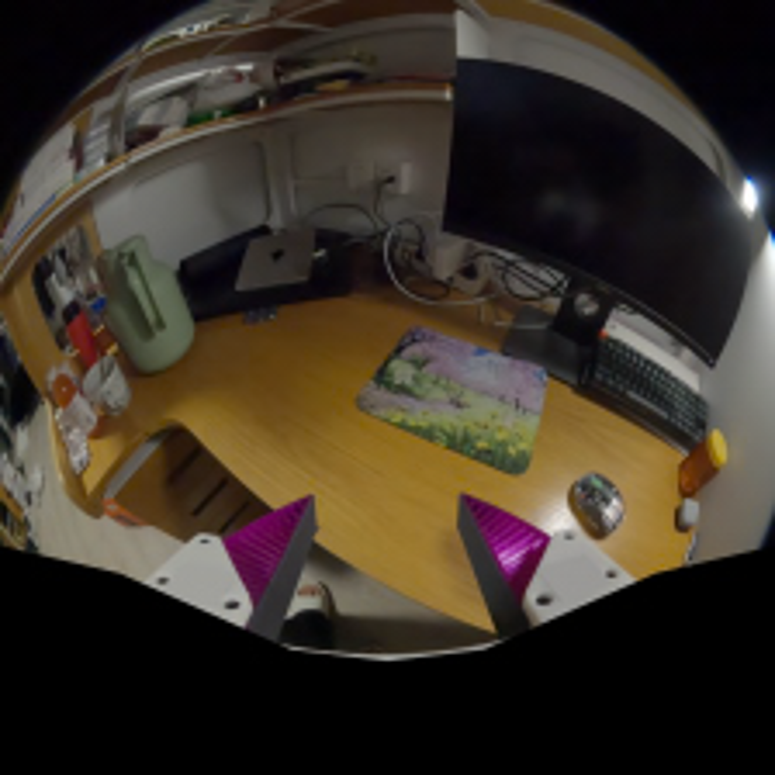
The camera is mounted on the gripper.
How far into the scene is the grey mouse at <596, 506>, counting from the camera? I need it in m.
Roughly 0.303 meters from the viewpoint.
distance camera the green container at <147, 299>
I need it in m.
Approximately 0.341 meters.
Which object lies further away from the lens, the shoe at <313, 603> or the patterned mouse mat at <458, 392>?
Looks like the shoe.
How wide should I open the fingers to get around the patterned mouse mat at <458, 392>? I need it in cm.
26.9 centimeters
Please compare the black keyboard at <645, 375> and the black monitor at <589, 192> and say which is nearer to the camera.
The black monitor, by the look of it.
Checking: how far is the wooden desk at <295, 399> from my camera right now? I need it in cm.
45.2 centimeters.
